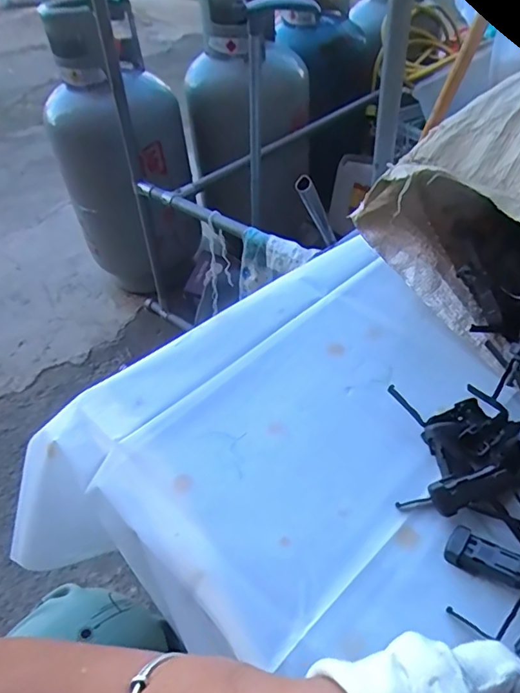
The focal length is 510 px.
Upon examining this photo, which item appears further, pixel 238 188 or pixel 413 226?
pixel 238 188

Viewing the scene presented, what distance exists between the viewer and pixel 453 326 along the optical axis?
16.62 inches

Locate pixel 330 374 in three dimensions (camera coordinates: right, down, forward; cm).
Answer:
(5.8, 2.3, 41.6)

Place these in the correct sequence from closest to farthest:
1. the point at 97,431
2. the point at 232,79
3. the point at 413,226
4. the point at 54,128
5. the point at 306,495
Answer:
the point at 306,495
the point at 97,431
the point at 413,226
the point at 54,128
the point at 232,79

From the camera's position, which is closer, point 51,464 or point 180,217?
point 51,464

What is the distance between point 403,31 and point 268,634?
0.56m

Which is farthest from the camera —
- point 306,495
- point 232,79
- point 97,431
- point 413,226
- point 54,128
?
point 232,79

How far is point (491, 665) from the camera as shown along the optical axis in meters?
0.20

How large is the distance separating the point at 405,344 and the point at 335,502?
158 millimetres

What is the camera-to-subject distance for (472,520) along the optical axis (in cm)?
32.1

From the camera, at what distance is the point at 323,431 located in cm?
38.2

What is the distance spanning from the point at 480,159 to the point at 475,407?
0.20 metres

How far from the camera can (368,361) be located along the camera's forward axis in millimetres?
424

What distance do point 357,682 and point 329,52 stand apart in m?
1.52

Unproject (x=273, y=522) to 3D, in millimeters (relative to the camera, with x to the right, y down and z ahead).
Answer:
(9, 114, 328)

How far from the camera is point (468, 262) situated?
437 mm

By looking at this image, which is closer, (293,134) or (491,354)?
(491,354)

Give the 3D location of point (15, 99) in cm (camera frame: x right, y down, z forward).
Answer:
(-98.5, -99.8, 204.5)

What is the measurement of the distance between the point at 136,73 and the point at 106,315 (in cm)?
56.2

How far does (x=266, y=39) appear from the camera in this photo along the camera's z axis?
3.790 ft

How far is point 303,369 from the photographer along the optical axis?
42.1 centimetres

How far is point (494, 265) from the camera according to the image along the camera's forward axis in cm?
42.3

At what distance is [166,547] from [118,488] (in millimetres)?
58
